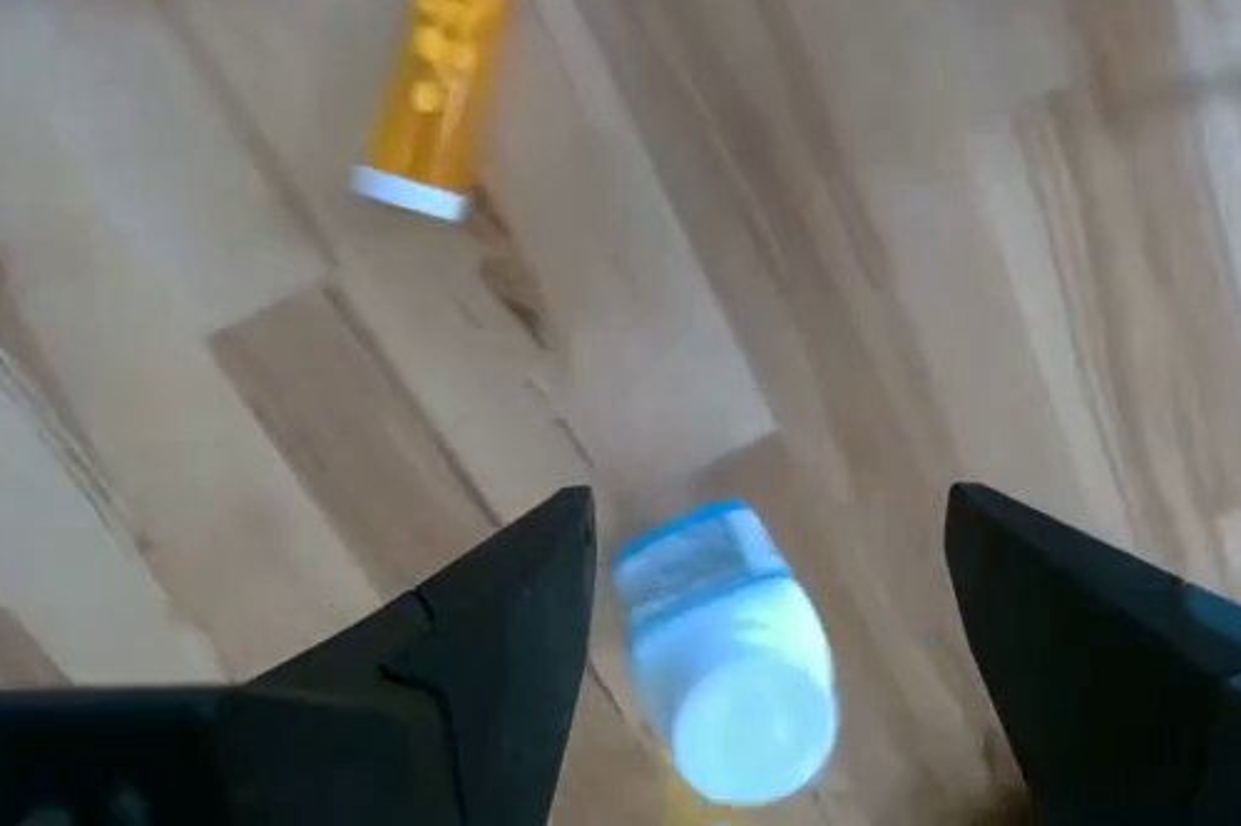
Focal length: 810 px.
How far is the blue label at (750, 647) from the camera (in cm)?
19.6
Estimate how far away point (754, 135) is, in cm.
23.7
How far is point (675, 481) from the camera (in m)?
0.258
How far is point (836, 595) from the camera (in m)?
0.279
